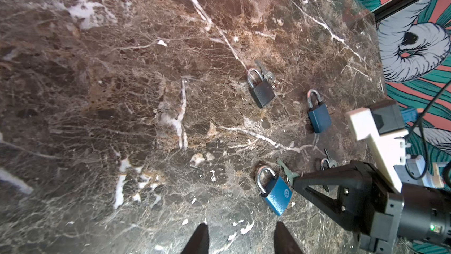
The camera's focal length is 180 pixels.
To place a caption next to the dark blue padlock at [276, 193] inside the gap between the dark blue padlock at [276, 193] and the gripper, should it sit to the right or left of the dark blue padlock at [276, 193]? left
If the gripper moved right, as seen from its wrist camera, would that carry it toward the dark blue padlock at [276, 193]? yes
